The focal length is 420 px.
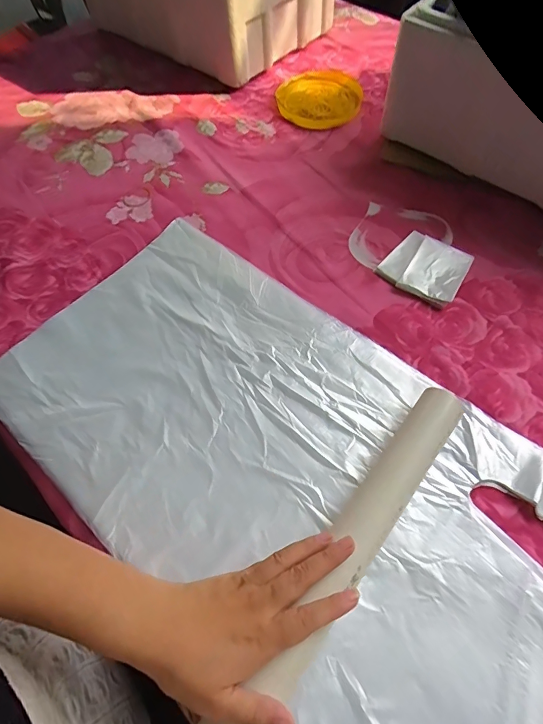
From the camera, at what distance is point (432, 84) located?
52.4 centimetres

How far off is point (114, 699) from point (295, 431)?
10.30 inches

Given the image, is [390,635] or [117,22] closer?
[390,635]

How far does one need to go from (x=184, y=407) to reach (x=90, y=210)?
34.1 centimetres

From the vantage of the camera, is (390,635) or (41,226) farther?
(41,226)

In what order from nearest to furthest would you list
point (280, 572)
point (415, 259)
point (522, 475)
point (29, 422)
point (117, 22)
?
point (280, 572)
point (522, 475)
point (29, 422)
point (415, 259)
point (117, 22)

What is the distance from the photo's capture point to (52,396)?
431 mm

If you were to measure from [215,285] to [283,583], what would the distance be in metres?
0.33

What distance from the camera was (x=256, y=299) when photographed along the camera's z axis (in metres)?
0.48

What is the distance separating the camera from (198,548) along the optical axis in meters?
0.36

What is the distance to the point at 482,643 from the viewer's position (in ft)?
1.03

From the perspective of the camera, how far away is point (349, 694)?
30.3 centimetres

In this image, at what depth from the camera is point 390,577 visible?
33.9cm

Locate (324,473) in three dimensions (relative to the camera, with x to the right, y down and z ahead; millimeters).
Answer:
(49, 103, 386)

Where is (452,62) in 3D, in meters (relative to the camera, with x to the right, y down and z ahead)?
(0.215, -0.355, 0.495)

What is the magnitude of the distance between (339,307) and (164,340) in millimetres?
203

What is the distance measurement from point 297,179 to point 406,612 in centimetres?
52.1

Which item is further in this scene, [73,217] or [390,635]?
[73,217]

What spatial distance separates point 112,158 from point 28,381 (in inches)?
15.17

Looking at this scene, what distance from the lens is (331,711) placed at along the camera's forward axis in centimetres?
29.9

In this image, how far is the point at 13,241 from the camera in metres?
0.55

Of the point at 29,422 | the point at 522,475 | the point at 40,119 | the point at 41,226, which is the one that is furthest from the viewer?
the point at 40,119

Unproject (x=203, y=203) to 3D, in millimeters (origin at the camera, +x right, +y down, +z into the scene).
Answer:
(-93, -217, 571)
